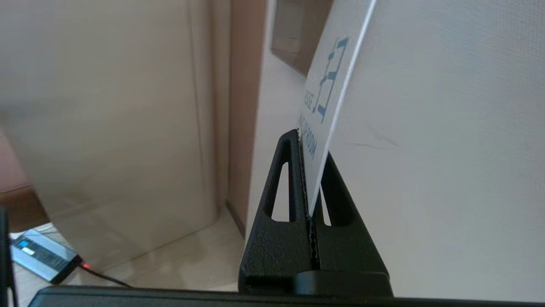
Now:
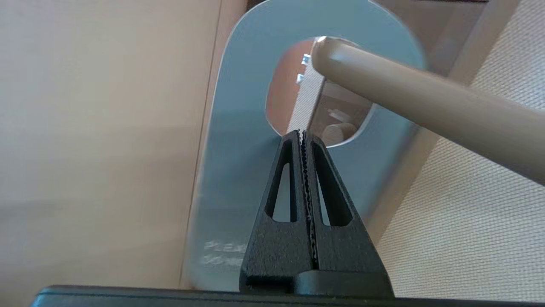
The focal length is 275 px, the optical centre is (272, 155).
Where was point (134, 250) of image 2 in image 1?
[154, 144]
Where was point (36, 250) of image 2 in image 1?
[72, 146]
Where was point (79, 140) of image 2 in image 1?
[72, 36]
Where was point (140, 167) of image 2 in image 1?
[137, 62]
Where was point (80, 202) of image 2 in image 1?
[93, 100]
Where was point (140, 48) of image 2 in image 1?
out of view
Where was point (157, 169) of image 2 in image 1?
[154, 62]
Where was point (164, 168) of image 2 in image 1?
[160, 61]
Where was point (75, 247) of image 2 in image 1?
[102, 143]
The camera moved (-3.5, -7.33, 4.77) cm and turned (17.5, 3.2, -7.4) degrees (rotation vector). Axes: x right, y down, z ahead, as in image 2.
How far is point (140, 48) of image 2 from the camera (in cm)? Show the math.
In image 1: out of view, so can't triangulate
Depth by eye ≈ 39.9 cm
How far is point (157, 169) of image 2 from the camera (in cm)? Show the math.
In image 1: (154, 62)
Lens distortion: small
Corrected for the turn = (154, 62) rotated by (-17.5, -3.2, 7.4) degrees = (151, 133)
Parallax in y = 133 - 169 = -36 px
Pixels from centre = 133 - 155 = -22 px
Depth = (focal length × move down - pixels from centre × move ahead) / parallax = (275 × (-7.33) - (-22) × 4.77) / (-36) = (-2015.75 - (-104.94)) / (-36) = -1910.81 / (-36) = 53.1 cm
